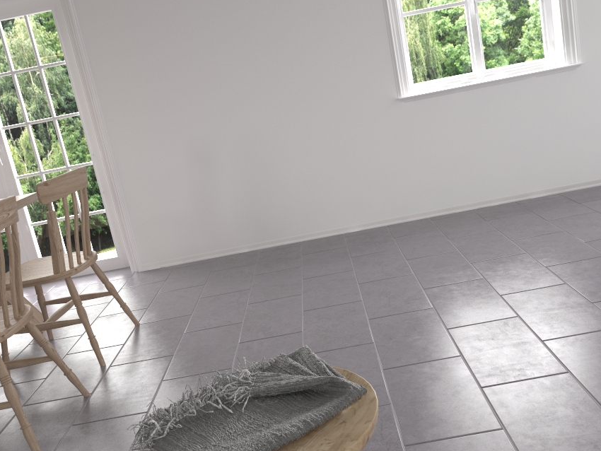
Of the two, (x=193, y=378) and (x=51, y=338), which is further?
(x=51, y=338)

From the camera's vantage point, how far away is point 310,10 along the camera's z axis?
410cm

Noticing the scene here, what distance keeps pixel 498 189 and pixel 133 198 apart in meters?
2.55

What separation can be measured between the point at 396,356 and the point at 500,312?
54 centimetres

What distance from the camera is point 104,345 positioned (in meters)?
3.21

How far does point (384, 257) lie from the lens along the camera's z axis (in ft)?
12.2

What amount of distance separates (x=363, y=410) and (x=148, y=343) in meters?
2.09

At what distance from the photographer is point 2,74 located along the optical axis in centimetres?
438

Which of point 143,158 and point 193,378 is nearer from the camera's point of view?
point 193,378

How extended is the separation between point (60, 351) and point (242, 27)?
231cm

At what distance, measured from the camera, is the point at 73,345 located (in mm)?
3296

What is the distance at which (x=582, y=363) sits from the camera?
2.14 m

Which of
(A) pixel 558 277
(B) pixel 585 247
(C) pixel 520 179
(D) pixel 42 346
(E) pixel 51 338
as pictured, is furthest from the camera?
(C) pixel 520 179

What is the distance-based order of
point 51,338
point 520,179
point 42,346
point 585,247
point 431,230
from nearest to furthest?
1. point 42,346
2. point 585,247
3. point 51,338
4. point 431,230
5. point 520,179

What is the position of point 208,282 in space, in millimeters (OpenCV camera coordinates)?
(-575, 355, 3922)

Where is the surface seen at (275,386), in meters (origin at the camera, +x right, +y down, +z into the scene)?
(-0.05, 0.34, 1.35)

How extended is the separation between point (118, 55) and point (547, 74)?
2.87m

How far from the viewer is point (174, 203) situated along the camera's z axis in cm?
439

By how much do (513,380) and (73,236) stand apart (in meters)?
3.53

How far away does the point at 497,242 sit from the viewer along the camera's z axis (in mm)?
3581

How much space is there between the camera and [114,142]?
430 cm

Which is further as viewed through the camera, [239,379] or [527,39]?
[527,39]

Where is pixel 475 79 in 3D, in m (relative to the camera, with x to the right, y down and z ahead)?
(1.23, -1.02, 4.37)
